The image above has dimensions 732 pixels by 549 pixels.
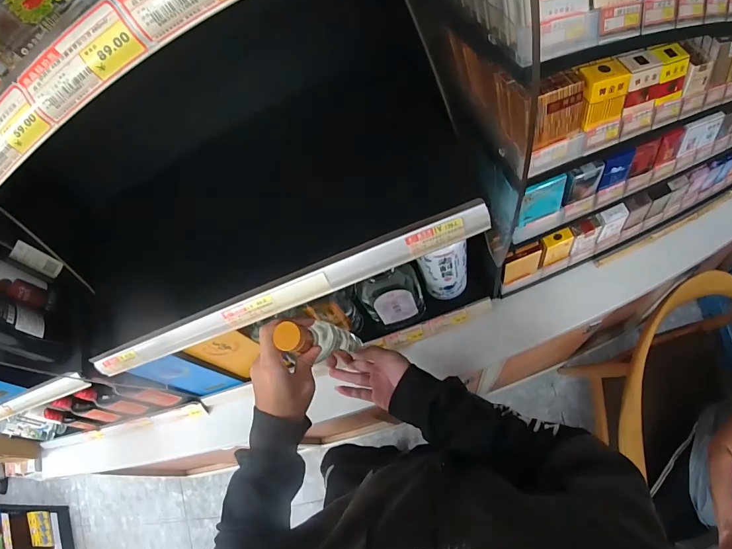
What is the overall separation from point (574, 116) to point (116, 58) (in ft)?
1.24

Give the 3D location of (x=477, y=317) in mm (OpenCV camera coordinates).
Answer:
(198, 71, 695)

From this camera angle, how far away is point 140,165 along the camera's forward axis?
0.58m

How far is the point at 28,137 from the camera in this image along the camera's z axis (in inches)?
6.31

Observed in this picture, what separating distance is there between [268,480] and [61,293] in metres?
0.44

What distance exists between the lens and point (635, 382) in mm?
662

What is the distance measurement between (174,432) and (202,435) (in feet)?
0.21

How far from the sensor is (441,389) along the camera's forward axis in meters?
0.48

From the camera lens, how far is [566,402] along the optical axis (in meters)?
1.30

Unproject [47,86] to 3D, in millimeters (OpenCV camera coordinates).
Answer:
(-156, -105, 146)

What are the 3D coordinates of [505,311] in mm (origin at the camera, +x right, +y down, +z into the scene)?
(256, 61, 703)

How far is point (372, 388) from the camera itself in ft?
1.88

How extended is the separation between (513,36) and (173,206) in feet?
1.91

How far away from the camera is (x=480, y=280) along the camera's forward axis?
655 millimetres

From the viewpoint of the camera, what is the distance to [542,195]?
1.482 ft

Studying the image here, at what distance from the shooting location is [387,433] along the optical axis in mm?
1473
